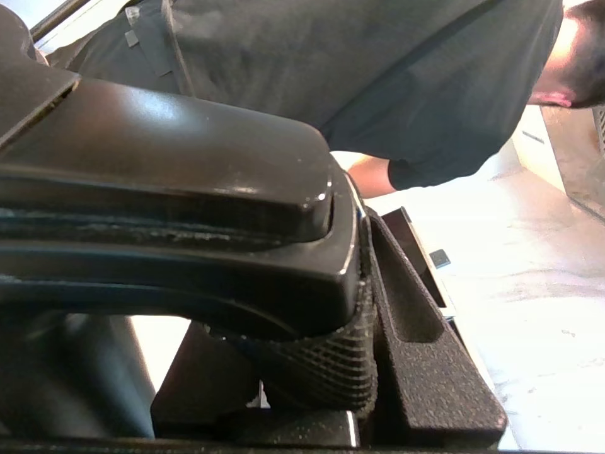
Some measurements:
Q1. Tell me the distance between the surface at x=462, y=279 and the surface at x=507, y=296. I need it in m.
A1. Straight line: 0.150 m.

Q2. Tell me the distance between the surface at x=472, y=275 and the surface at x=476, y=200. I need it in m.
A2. Straight line: 0.416 m.

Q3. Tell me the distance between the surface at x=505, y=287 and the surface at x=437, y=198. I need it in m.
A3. Straight line: 0.630 m.

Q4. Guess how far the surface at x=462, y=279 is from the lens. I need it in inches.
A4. The camera is 47.4 in from the surface at x=462, y=279.

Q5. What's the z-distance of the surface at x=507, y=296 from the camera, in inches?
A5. 42.1 in or so.

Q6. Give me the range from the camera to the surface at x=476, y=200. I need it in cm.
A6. I'd say 151.0 cm.

